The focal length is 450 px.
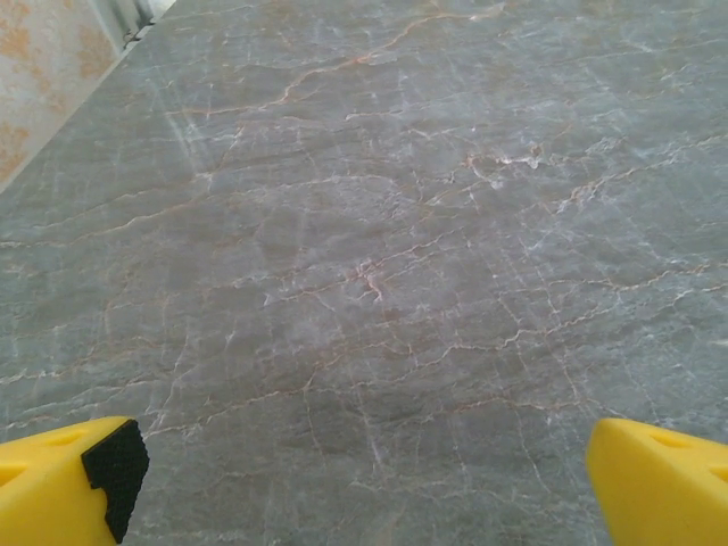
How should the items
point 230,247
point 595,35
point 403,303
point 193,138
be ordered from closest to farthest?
1. point 403,303
2. point 230,247
3. point 193,138
4. point 595,35

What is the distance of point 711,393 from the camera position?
15.2 centimetres

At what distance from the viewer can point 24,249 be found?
230 millimetres

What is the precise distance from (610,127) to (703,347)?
132mm

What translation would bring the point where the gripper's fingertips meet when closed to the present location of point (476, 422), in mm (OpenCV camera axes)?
(40, 17, 61)

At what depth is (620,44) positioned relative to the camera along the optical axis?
28.9 centimetres

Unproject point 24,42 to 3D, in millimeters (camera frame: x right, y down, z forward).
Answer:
(-258, -179, 342)

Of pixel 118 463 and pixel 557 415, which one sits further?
pixel 557 415

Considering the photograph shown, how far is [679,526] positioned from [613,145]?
21.3 centimetres

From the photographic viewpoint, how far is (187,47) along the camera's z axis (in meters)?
0.350

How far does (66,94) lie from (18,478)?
411 millimetres

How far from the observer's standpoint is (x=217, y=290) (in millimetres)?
201

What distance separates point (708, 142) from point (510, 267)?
0.135 meters

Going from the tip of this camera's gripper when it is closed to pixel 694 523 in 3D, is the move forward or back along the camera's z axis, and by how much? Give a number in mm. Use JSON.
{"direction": "back", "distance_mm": 28}

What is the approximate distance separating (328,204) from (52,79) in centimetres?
30.3

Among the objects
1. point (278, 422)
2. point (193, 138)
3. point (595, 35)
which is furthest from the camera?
point (595, 35)

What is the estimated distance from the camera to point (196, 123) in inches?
11.16

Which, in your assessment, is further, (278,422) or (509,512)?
(278,422)

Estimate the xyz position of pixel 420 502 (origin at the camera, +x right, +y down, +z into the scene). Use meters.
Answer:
(0.020, 0.073, 0.142)

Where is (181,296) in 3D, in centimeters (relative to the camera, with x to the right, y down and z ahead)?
(-8.0, 1.0, 20.1)

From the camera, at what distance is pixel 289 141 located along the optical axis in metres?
0.262

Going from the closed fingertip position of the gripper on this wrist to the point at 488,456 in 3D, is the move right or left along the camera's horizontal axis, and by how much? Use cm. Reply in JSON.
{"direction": "right", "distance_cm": 4.2}

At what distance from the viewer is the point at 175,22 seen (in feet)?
1.257

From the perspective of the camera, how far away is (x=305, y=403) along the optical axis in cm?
16.5

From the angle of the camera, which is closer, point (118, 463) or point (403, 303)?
point (118, 463)

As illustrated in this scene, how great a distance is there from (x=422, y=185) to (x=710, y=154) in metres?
0.144

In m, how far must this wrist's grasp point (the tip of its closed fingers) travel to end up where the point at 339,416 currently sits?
0.070
